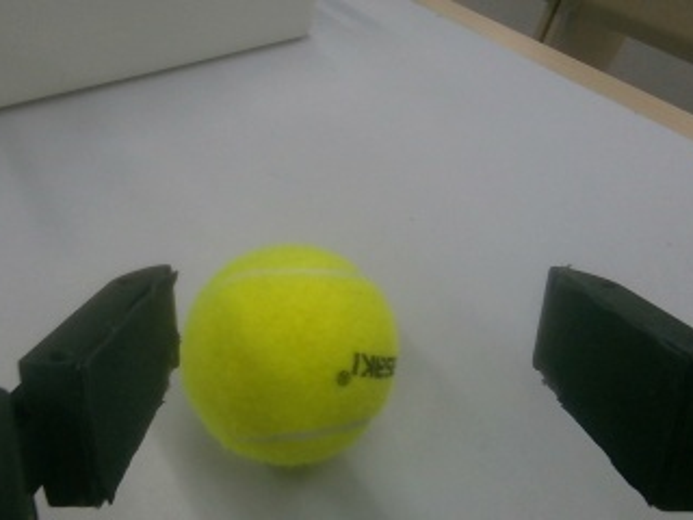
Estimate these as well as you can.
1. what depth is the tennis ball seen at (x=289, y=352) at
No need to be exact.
approx. 5 inches
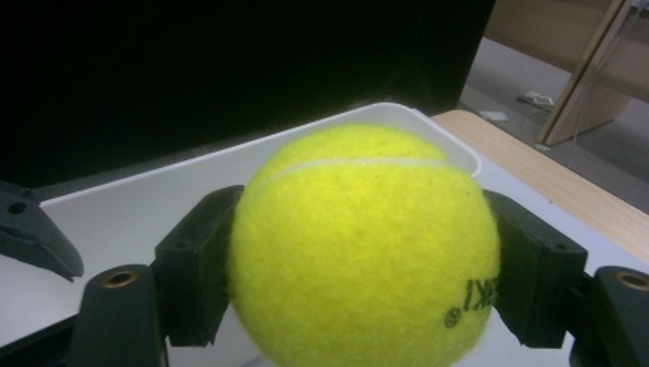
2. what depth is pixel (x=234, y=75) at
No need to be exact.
approx. 41 inches
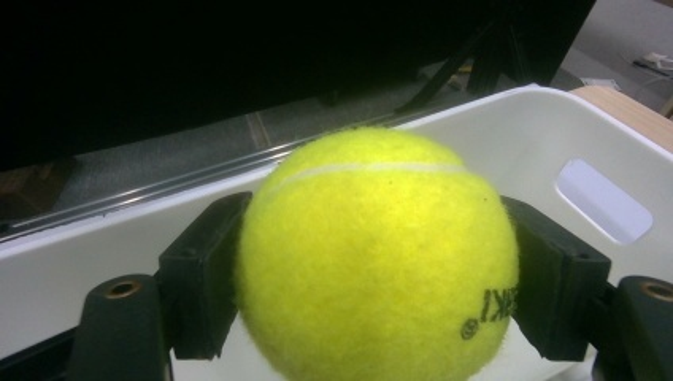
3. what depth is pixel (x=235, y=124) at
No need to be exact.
approx. 51 inches
